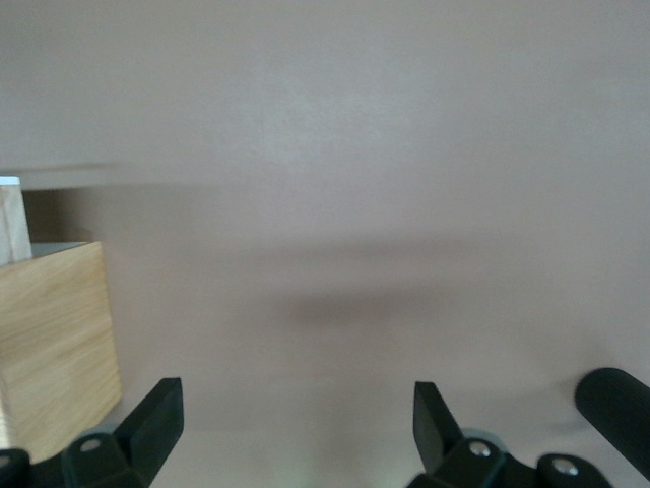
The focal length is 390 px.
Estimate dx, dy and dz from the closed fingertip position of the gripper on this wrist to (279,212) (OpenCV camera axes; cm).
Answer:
(-5.8, -10.7, 40.7)

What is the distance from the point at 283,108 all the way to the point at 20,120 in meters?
0.377

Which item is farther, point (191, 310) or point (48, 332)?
point (191, 310)

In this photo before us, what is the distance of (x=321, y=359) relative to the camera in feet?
2.002

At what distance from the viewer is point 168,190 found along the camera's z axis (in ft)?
1.867

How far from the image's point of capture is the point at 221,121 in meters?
0.550

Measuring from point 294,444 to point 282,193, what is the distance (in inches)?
15.98

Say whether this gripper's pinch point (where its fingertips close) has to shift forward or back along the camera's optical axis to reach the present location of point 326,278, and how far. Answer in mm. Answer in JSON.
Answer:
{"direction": "forward", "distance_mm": 423}

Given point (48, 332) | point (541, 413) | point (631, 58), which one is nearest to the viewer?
point (48, 332)

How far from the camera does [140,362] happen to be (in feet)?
2.026

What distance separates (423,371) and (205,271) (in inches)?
14.45

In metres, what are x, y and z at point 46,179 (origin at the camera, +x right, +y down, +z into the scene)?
(-0.412, -0.097, 0.570)

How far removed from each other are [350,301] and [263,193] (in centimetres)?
20.5

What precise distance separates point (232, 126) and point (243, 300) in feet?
0.834

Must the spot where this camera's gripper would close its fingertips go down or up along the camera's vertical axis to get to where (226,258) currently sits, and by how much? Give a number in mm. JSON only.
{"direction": "up", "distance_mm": 40}

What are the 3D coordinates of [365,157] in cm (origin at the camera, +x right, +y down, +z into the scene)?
(5.3, -12.5, 55.4)

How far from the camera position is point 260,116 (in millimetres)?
547

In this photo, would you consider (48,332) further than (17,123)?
No

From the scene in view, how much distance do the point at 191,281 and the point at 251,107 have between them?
269mm

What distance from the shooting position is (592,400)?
22.46 inches

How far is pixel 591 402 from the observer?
57.0cm

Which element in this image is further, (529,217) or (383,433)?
(383,433)

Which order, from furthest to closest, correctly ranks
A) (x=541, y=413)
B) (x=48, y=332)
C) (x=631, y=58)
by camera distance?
(x=541, y=413) → (x=631, y=58) → (x=48, y=332)

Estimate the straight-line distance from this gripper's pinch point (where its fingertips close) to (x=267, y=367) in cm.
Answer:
47.7

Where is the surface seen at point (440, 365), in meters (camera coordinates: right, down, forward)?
(0.175, 0.186, 0.608)

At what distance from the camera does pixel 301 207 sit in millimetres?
569

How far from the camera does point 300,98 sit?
54.1cm
